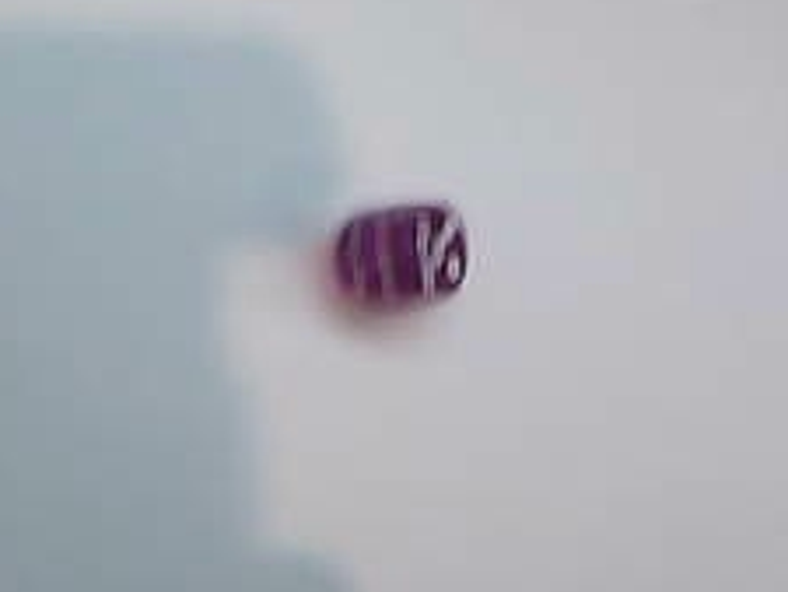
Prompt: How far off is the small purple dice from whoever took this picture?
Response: 203 mm.

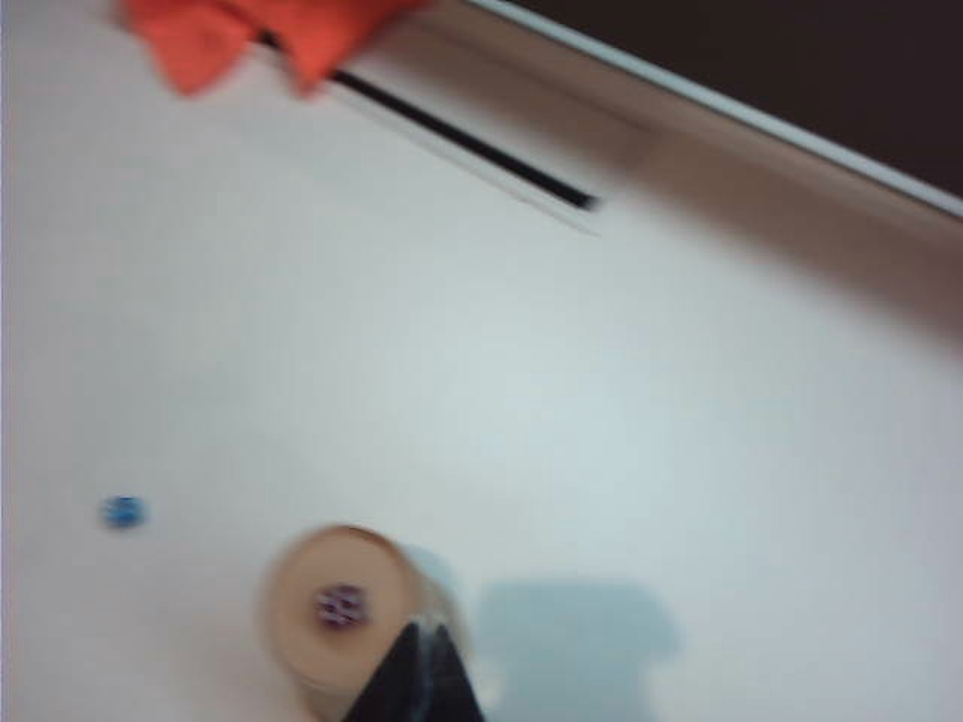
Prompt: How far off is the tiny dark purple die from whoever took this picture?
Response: 233 mm.

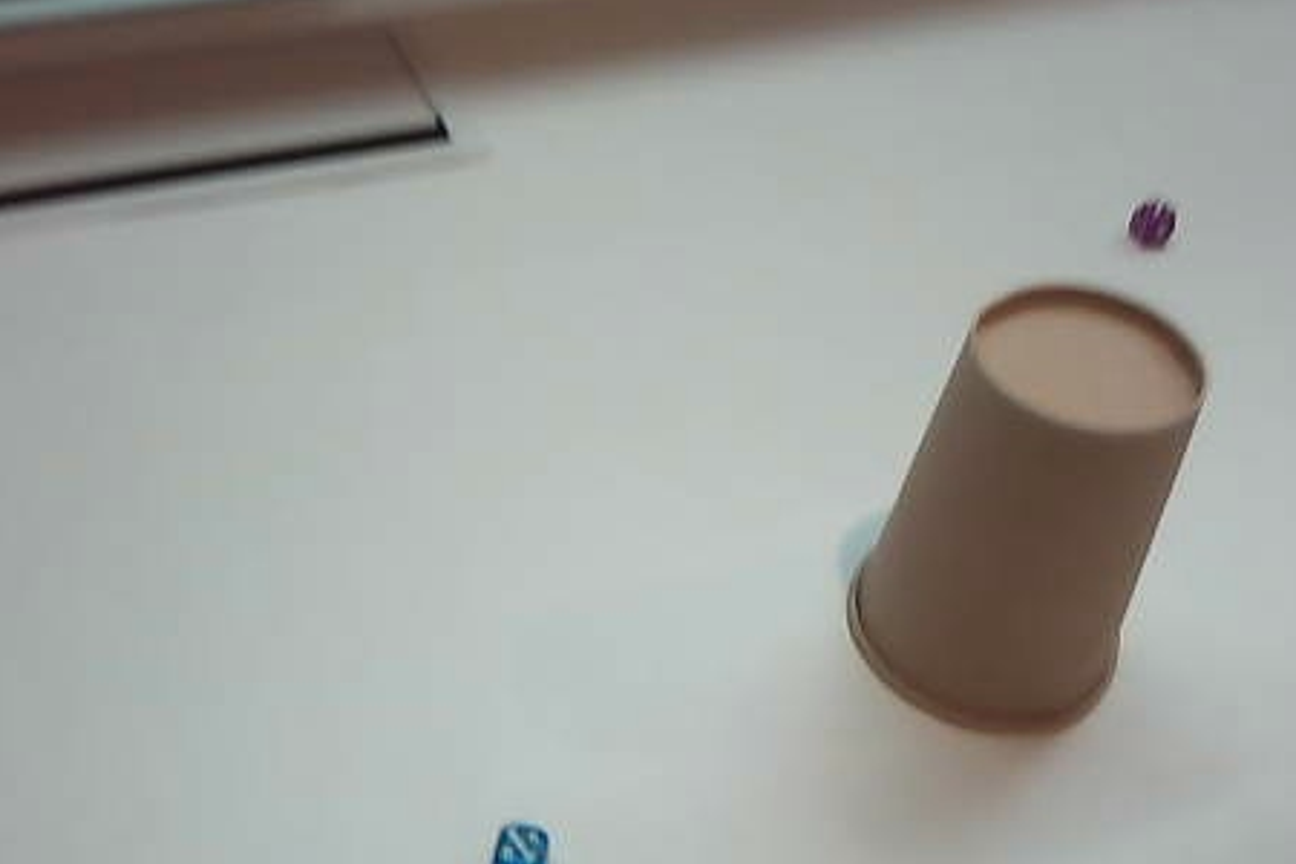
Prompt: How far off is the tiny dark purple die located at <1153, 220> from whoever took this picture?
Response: 494 mm.

